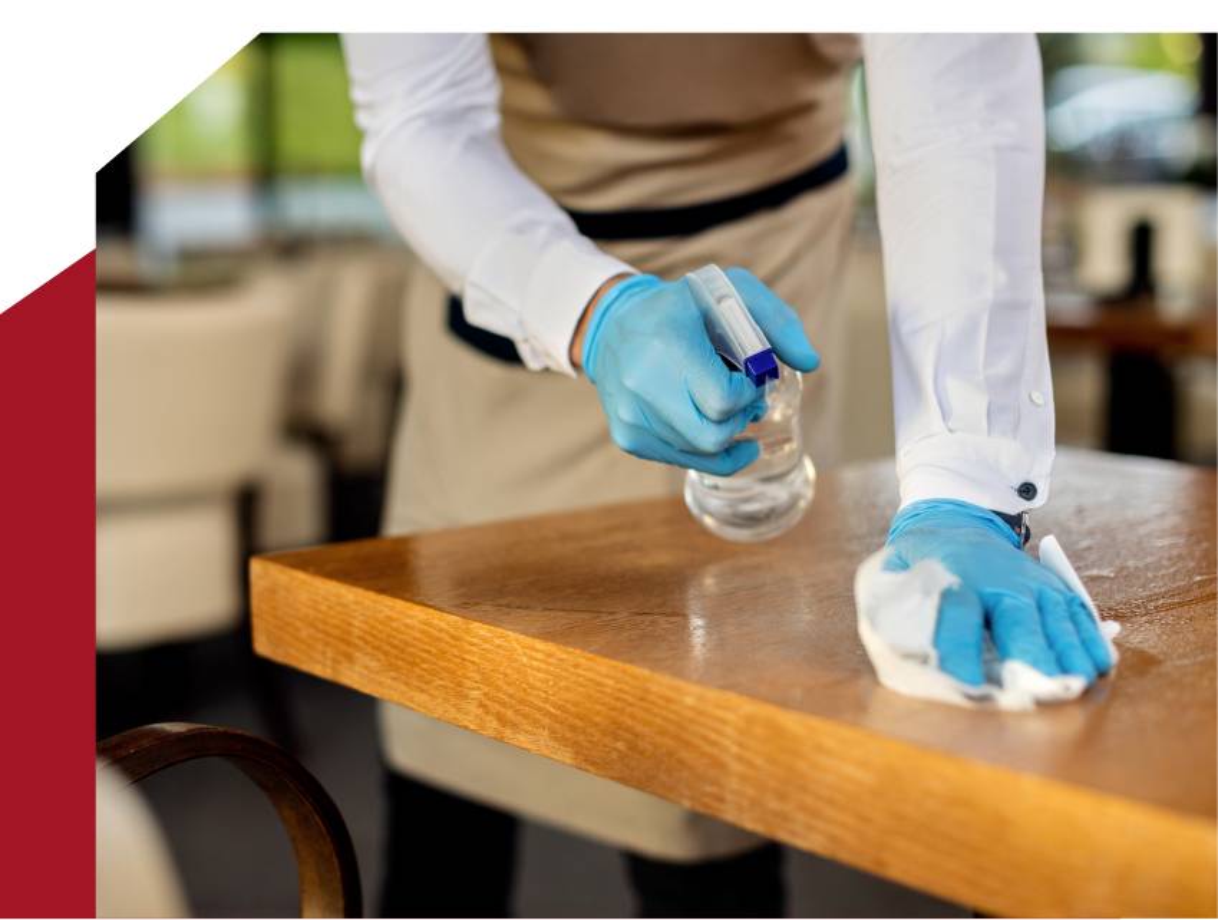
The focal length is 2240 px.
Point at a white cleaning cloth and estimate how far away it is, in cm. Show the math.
Location: (914, 636)
Endpoints: (860, 613), (1115, 662)
Span in pixels = √((1115 − 860)² + (662 − 613)²) = 260 px
Real span ≈ 18.0 cm
Depth = focal length × real span / span in pixels = 2240 × 18.0 / 260 = 155.1 cm
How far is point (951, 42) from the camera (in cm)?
197.6
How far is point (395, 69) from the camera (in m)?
2.172
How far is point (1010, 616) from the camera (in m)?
1.572
